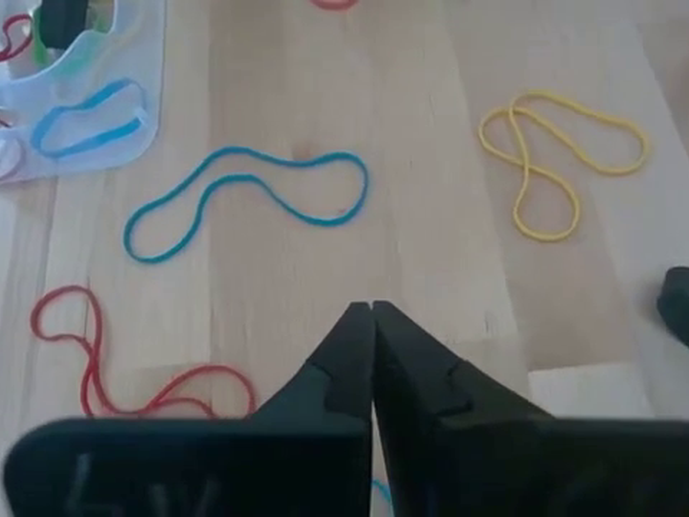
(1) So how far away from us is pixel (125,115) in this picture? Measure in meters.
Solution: 0.267 meters
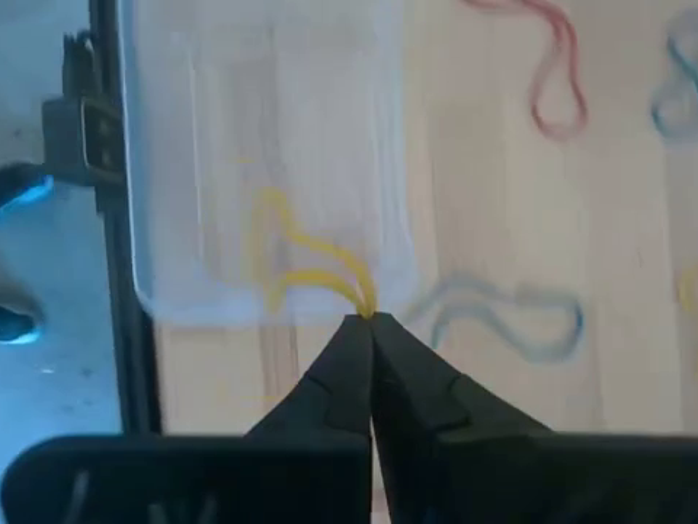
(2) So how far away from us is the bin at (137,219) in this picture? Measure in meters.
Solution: 0.298 meters
